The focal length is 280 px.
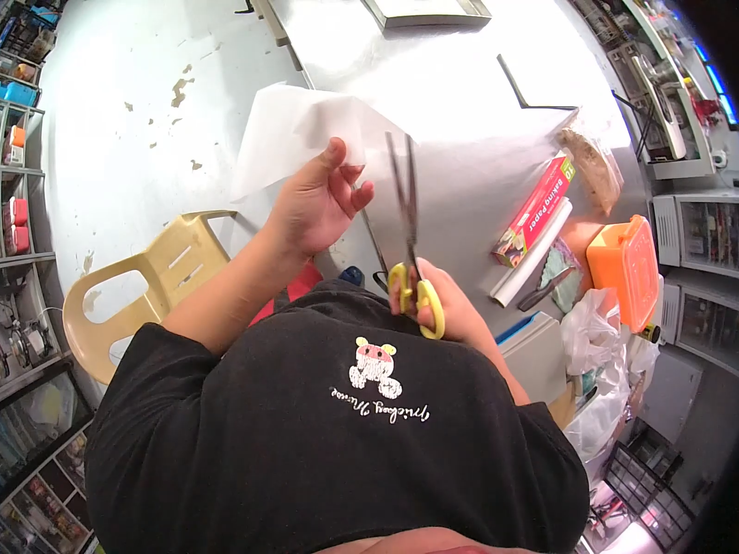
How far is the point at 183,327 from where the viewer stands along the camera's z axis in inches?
10.17

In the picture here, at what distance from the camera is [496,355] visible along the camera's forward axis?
31.1 centimetres

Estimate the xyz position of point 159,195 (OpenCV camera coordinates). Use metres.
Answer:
(-1.135, -0.469, 1.199)

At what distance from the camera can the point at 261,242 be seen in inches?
9.87

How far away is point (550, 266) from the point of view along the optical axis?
56.3 cm

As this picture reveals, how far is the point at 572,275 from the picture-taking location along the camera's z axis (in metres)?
0.577

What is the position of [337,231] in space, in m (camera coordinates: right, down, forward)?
(-0.030, -0.043, 0.266)

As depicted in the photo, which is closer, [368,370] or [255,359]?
[255,359]

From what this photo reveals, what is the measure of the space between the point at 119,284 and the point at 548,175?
200.5cm

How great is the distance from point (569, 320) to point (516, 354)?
21.4 cm

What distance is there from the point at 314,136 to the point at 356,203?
0.078m

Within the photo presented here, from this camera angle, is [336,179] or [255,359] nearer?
[255,359]

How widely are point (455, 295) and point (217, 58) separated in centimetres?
186.7

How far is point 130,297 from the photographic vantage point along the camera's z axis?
1249mm

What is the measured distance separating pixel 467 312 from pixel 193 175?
1475 millimetres

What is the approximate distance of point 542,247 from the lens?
0.530 meters

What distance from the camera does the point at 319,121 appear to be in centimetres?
21.6

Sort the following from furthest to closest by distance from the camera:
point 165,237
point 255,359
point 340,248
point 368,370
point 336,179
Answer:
point 340,248, point 165,237, point 336,179, point 368,370, point 255,359

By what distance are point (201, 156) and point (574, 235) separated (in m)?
1.607

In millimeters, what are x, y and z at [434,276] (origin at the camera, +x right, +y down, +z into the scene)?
(67, 0, 289)

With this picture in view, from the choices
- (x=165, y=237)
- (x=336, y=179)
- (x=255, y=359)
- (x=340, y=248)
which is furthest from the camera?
(x=340, y=248)

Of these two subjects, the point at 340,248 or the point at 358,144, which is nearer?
the point at 358,144

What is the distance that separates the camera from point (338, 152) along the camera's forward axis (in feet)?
0.691
